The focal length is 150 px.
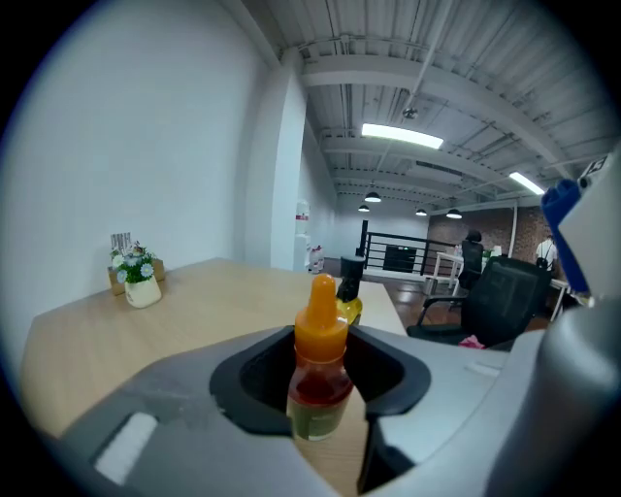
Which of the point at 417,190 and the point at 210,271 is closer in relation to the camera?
the point at 210,271

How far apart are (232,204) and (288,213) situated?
0.53 m

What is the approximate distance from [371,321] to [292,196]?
4.274ft

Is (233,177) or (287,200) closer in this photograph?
(233,177)

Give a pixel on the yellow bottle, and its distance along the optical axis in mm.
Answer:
(349, 292), 189 mm

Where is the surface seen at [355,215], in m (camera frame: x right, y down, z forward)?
(1.345, -1.172, 4.494)

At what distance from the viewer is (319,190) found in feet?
10.52

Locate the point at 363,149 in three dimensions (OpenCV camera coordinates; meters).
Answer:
(1.005, -2.053, 2.518)

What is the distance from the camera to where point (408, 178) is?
3.58m

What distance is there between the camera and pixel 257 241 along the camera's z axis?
43.99 inches

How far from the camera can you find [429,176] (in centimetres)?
283.6

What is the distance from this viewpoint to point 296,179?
1.40 meters

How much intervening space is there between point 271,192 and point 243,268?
627 mm

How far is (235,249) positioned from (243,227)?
0.628 feet

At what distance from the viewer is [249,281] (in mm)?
562

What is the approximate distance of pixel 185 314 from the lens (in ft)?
0.99

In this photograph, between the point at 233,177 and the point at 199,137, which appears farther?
the point at 233,177

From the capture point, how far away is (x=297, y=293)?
0.51 meters
